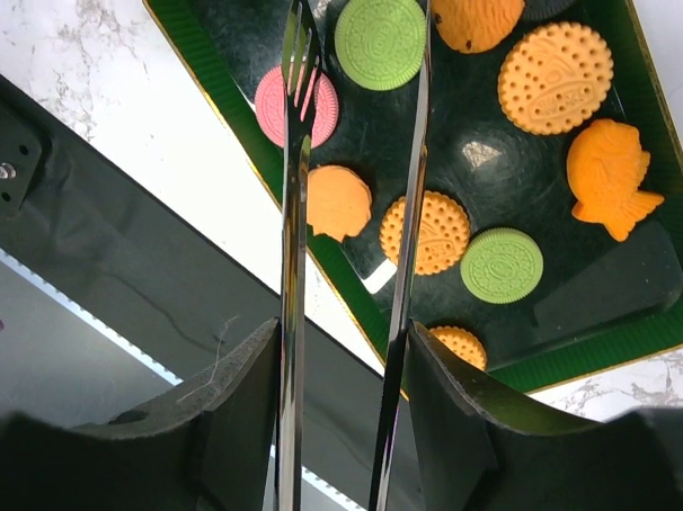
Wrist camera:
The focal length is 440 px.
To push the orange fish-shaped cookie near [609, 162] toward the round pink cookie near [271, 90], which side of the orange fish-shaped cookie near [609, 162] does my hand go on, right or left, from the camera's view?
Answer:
right
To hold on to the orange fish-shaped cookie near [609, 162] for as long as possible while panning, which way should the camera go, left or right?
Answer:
right
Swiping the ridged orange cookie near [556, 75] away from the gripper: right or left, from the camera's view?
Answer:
right
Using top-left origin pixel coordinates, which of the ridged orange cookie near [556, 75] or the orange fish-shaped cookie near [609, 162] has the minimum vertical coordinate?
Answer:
the ridged orange cookie
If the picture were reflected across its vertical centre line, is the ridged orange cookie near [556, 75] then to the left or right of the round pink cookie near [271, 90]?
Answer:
left
